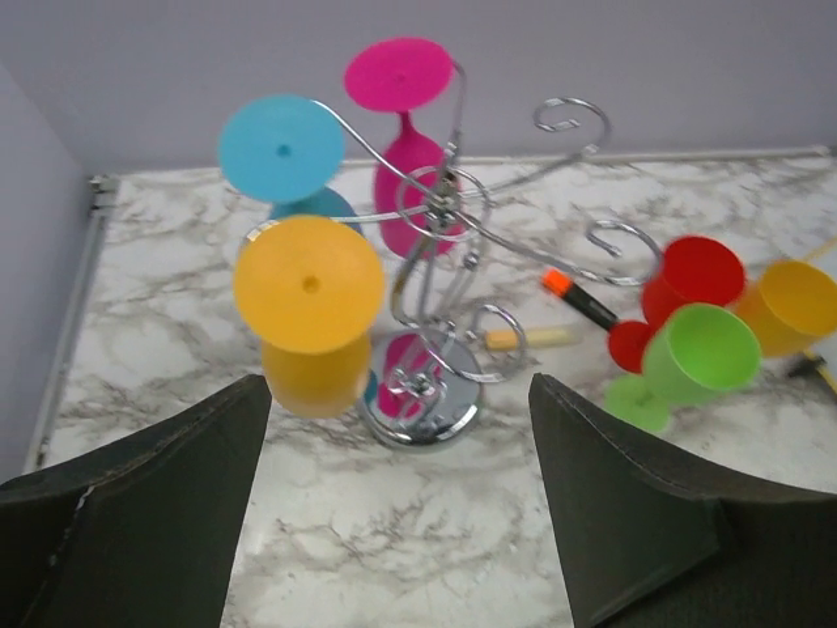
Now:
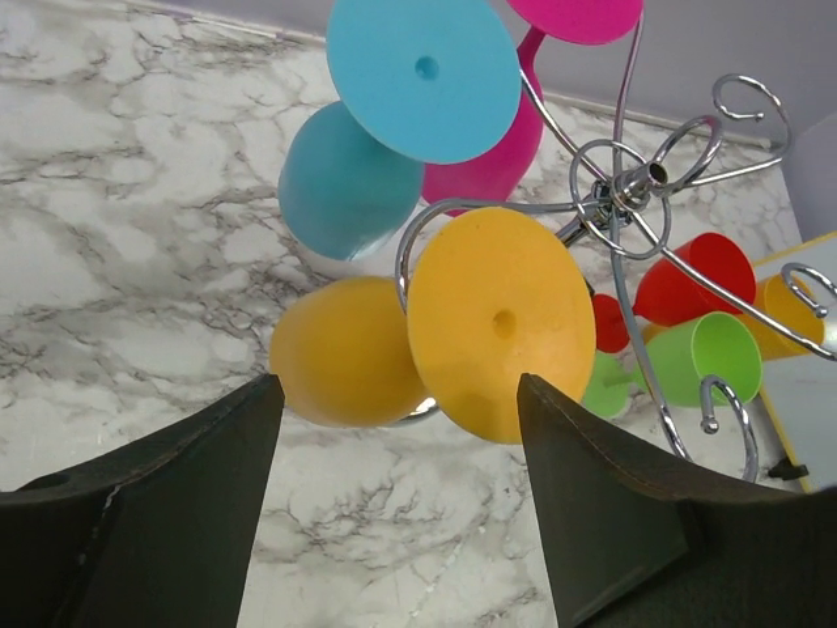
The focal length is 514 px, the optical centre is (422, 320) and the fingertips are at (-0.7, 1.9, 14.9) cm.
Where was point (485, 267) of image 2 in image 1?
[294, 251]
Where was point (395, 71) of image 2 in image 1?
[264, 158]
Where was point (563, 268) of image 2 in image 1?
[347, 239]
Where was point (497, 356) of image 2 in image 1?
[311, 308]
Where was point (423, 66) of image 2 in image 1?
[283, 150]
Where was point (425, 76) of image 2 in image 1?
[284, 156]
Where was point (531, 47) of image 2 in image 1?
[405, 121]
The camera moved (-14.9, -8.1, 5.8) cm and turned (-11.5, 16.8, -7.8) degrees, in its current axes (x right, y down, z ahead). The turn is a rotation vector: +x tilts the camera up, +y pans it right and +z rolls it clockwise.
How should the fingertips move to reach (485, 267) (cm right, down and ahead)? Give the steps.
Same point in image 1: (294, 251)
Lens distortion: small
With the camera's turn undone = (294, 251) rotated by (11.5, -16.8, 7.8) degrees = (124, 92)
Shift in x = 124 - 485 = -361 px
Pixels from centre = 124 - 422 = -298 px
Depth = (focal length * move right - pixels from centre * move ahead) / shift = (514 * (-14.9) - (-298) * 5.8) / (-361) = (-7658.6 - (-1728.4)) / (-361) = -5930.2 / (-361) = 16.4 cm
Right of the camera = (x - centre x) * depth / focal length = (485 - 422) * 16.4 / 514 = 2.0 cm
Down from the camera = (y - centre y) * depth / focal length = (267 - 320) * 16.4 / 514 = -1.7 cm
From the fingertips = (right, down, depth) - fingertips = (2.0, -1.7, 16.4) - (-0.7, 1.9, 14.9) = (2.7, -3.6, 1.5) cm
Between the fingers? no
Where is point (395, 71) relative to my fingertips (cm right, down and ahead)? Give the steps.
Same point in image 1: (264, 158)
Lens distortion: small
With the camera's turn undone = (264, 158) rotated by (11.5, -16.8, 7.8) degrees = (88, -40)
Shift in x = 88 - 395 = -307 px
Pixels from centre = 88 - 422 = -334 px
Depth = (focal length * move right - pixels from centre * move ahead) / shift = (514 * (-14.9) - (-334) * 5.8) / (-307) = (-7658.6 - (-1937.2)) / (-307) = -5721.4 / (-307) = 18.6 cm
Right of the camera = (x - centre x) * depth / focal length = (395 - 422) * 18.6 / 514 = -1.0 cm
Down from the camera = (y - centre y) * depth / focal length = (71 - 320) * 18.6 / 514 = -9.0 cm
From the fingertips = (right, down, depth) - fingertips = (-1.0, -9.0, 18.6) - (-0.7, 1.9, 14.9) = (-0.3, -10.9, 3.7) cm
Between the fingers? no
